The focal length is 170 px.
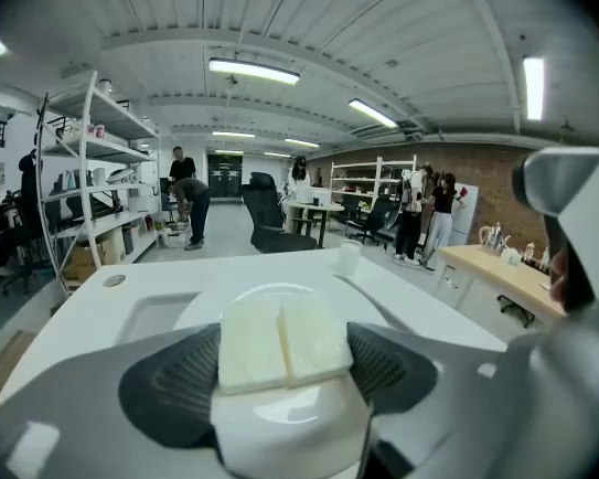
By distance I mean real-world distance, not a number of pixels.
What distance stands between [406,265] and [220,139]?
4584mm

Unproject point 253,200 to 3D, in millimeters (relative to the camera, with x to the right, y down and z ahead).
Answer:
(-332, -286, 1151)

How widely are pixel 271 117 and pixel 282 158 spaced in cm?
148.5

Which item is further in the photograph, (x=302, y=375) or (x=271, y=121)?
(x=271, y=121)

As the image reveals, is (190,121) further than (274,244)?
Yes

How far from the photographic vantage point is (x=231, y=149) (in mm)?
3670

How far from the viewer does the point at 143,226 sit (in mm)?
1721

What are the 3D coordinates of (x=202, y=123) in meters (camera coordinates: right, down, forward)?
(-2.004, -2.500, 2.762)

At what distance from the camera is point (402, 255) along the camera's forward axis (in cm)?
203.5

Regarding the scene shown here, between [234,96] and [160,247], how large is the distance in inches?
95.74

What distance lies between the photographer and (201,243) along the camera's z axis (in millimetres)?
1794

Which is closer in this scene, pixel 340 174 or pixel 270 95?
pixel 270 95

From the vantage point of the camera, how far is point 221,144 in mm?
3529

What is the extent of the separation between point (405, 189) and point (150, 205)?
2931mm

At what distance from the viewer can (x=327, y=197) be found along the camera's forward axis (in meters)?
1.77

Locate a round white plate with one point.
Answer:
(289, 434)

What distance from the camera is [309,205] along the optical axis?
1.65 meters

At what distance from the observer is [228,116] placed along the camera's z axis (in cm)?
264.2
